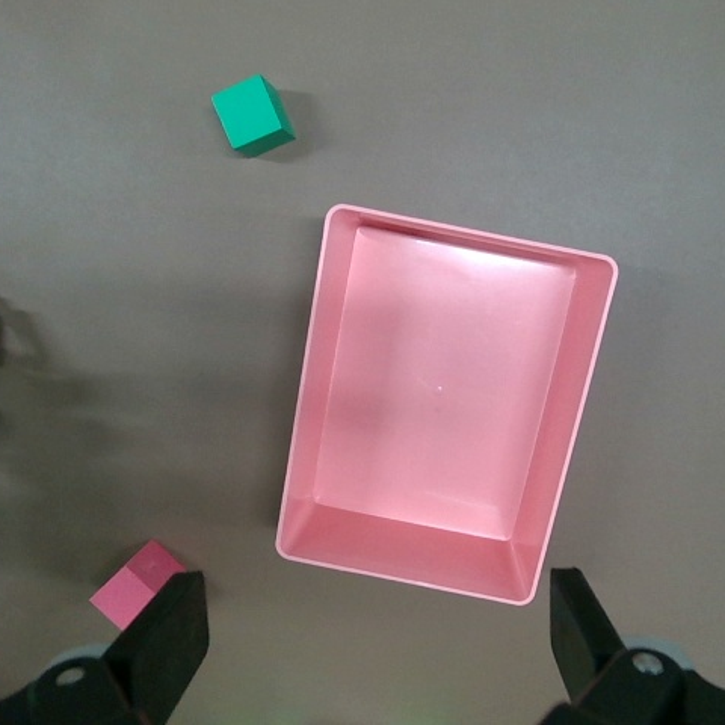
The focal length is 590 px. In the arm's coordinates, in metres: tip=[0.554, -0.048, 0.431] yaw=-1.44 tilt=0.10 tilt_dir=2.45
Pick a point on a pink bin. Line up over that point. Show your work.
Pink bin: pixel (452, 343)
Where the gripper would land: (434, 345)
Error right in the picture ≈ 0.018 m
Error up in the picture ≈ 0.002 m
Picture right, in the arm's axes = (cos(yaw), sin(yaw)) = (cos(-1.44), sin(-1.44)) = (0.130, -0.991)
Picture up, in the arm's axes = (-sin(yaw), cos(yaw)) = (0.991, 0.130)
Move = error right · picture right + error up · picture up = 0.018 · (0.130, -0.991) + 0.002 · (0.991, 0.130) = (0.004, -0.018) m
Target = tip + move = (0.554, -0.048) + (0.004, -0.018) = (0.558, -0.066) m
Distance to move = √(0.004² + (-0.018)²) = 0.018 m
Lined up to begin with (within 0.02 m)? 0.018 < 0.02, so yes
